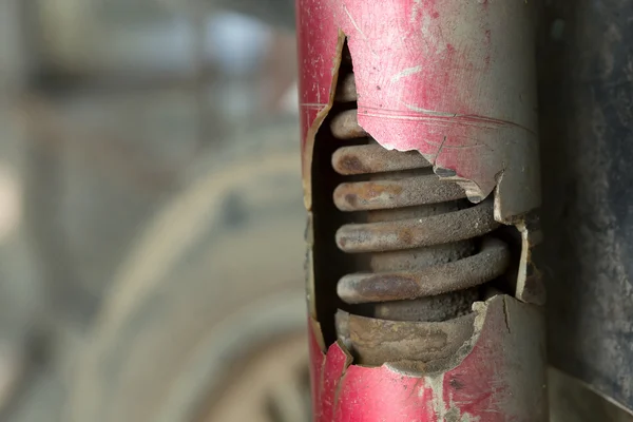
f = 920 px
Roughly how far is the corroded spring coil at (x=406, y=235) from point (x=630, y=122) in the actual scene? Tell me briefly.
Straight line: 2.8 inches.
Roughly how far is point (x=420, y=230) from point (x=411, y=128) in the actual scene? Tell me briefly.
Straight line: 0.9 inches.
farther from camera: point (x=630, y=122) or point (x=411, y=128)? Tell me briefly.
Point (x=630, y=122).
